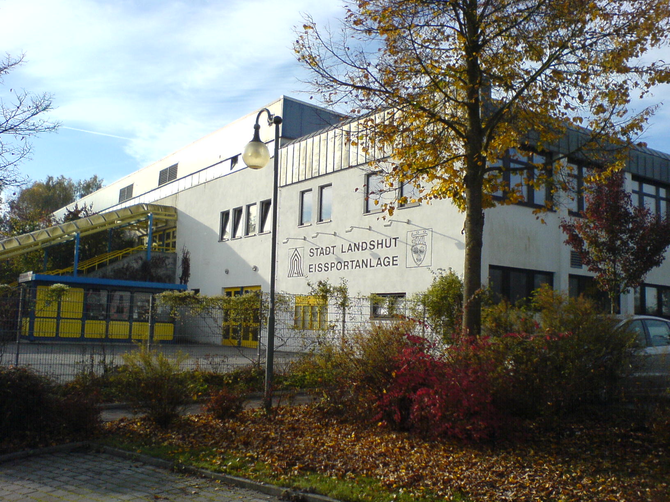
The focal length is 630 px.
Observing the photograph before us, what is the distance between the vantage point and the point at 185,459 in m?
7.22

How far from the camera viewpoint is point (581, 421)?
25.7ft

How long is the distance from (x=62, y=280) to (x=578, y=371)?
2210cm

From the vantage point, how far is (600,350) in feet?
25.9

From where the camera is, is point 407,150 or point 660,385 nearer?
point 660,385

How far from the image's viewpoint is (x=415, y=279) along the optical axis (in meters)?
18.5

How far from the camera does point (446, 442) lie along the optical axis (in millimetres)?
7609

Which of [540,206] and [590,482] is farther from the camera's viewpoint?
[540,206]

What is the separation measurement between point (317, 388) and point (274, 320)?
4.56ft

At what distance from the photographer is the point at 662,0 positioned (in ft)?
31.2

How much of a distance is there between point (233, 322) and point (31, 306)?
3784 millimetres

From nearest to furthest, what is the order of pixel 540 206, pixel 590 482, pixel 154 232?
pixel 590 482, pixel 540 206, pixel 154 232

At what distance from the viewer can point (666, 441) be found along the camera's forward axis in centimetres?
685

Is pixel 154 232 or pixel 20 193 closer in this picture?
pixel 20 193

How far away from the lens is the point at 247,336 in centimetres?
1296

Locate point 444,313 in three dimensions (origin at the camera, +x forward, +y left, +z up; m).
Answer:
(16.05, -2.77, -1.60)

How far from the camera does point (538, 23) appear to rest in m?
9.83

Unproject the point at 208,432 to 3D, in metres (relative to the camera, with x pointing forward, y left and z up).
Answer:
(8.55, 1.71, -2.46)

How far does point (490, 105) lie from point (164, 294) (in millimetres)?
7532

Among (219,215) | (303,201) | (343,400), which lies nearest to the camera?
(343,400)

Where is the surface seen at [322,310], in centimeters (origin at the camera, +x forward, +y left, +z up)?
(1425, 27, -134)

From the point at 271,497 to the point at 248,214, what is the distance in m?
21.1

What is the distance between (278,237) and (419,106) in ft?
49.0
